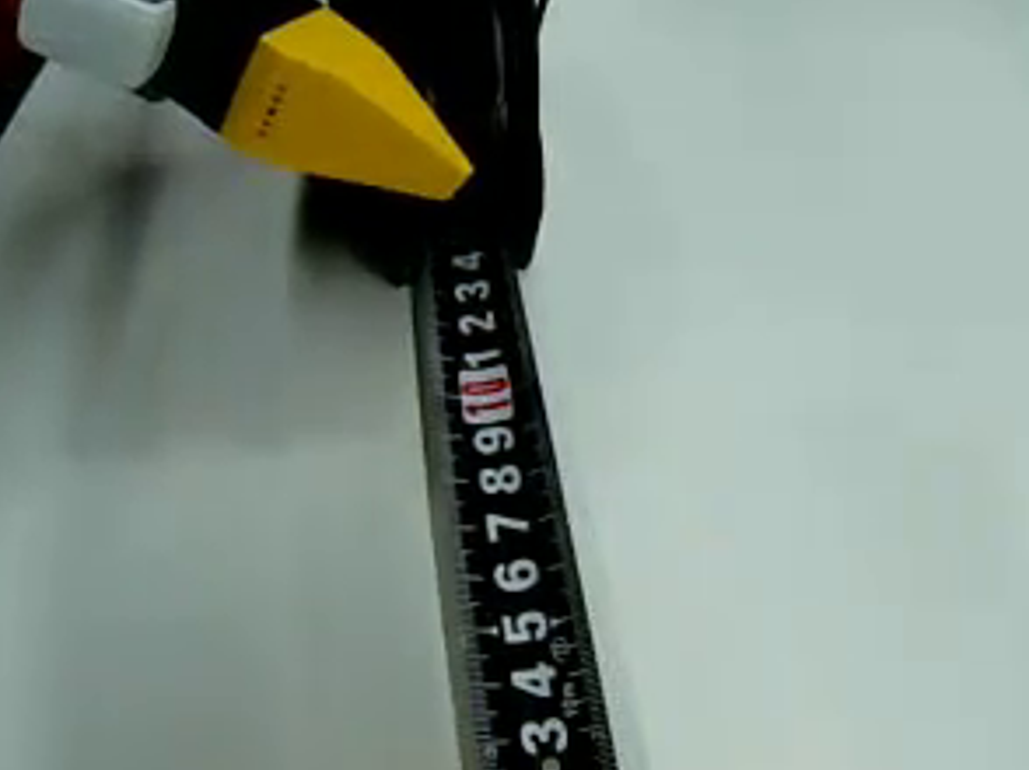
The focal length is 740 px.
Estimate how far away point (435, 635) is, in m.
0.143
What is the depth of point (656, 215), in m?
0.192
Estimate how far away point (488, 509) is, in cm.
13.3
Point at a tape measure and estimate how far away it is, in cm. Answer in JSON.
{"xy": [516, 621], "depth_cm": 12.3}
